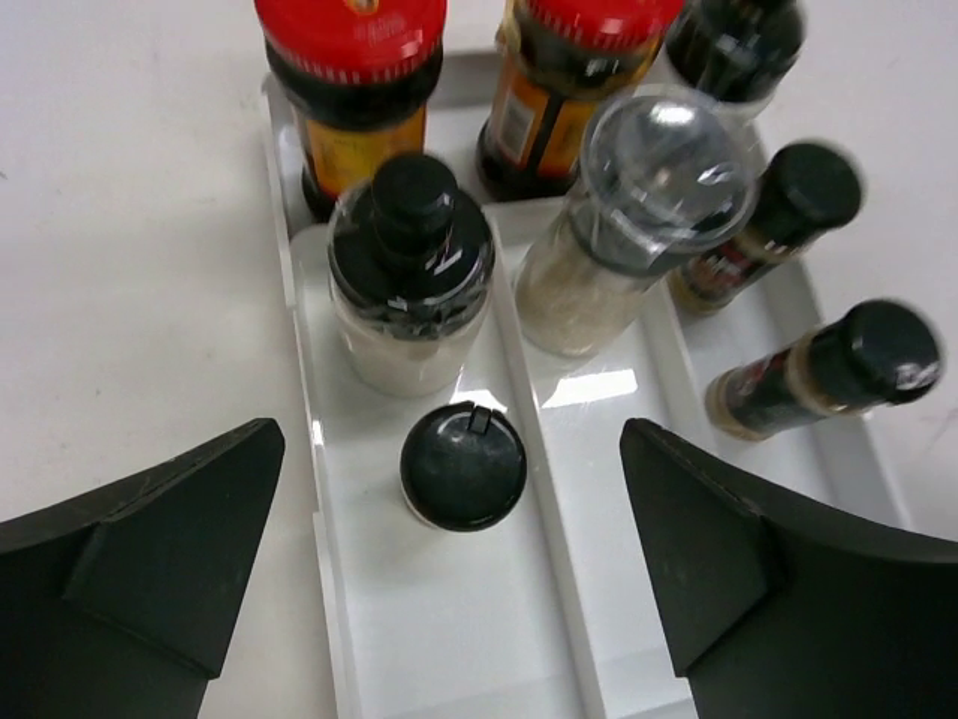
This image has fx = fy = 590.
**Question:** What's the grasp width for the wide dark lid at column 464, row 453 (meters)? Format: JSON
**Answer:** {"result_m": 0.040}

**Question:** Which has the larger depth value, the red-capped amber jar at column 357, row 63 or the tray at column 584, row 640? Format: JSON
**Answer:** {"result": "tray"}

**Question:** How far back from the lens is the wider black-topped bottle at column 410, row 247 (meters)? Format: JSON
**Answer:** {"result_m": 0.179}

**Question:** The wide dark lid at column 464, row 453 — depth (meters)? Format: JSON
**Answer:** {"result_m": 0.185}

